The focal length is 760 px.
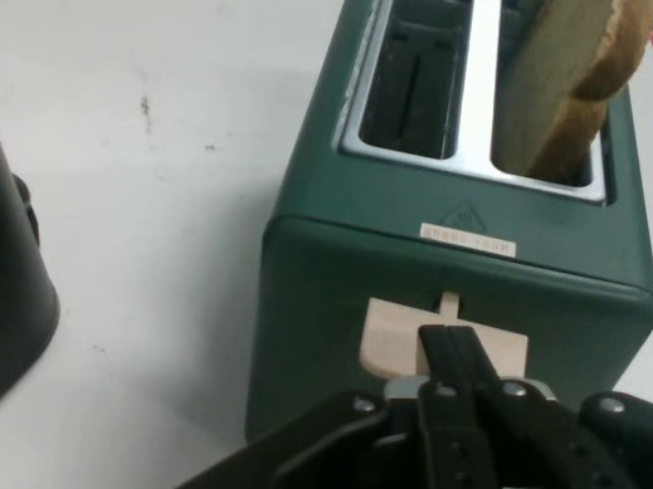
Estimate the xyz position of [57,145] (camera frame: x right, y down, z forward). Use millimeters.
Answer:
(-168, -62, 475)

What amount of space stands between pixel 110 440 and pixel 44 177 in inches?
7.14

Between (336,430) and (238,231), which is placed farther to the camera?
(238,231)

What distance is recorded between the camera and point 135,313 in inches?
15.63

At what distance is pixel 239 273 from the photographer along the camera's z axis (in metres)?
0.423

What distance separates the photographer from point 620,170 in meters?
0.268

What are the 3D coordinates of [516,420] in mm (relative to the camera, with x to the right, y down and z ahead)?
(32, 30, 129)

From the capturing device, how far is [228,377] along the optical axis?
1.238 ft

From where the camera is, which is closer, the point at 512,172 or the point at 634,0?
the point at 634,0

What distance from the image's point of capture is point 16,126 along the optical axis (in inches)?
18.99

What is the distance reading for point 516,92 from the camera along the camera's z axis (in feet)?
1.072

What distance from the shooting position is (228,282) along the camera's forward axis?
1.371 feet

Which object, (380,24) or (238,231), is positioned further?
(238,231)

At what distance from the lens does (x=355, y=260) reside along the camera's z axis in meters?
0.233

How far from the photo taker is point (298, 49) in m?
0.576

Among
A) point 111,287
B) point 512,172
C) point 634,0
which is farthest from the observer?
point 111,287

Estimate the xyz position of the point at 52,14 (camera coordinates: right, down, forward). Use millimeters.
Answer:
(-205, -173, 569)

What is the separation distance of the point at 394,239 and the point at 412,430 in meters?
0.102

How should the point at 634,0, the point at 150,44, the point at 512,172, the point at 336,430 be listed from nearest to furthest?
the point at 336,430
the point at 634,0
the point at 512,172
the point at 150,44

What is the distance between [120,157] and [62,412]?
17.8cm

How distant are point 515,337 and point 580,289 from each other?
0.024 metres

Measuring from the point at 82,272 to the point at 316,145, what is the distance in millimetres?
204

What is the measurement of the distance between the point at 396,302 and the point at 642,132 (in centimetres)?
38.3
